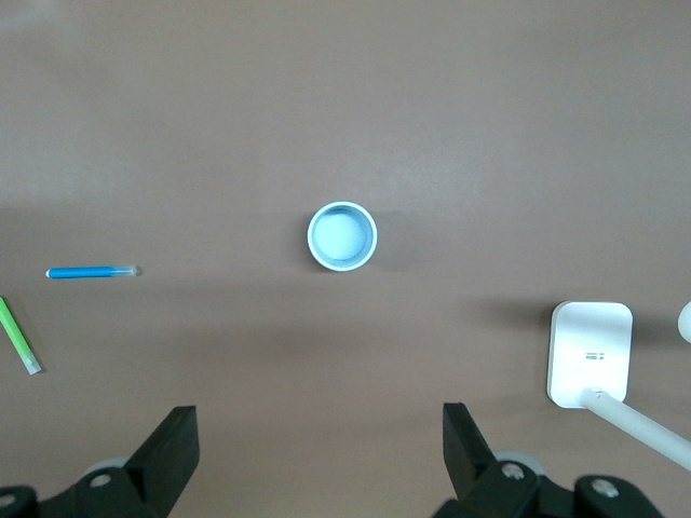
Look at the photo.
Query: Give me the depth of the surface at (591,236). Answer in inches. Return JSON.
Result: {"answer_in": 25.0}
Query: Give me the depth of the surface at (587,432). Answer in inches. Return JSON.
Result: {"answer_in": 26.1}
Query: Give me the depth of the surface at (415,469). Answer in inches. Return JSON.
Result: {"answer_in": 26.3}
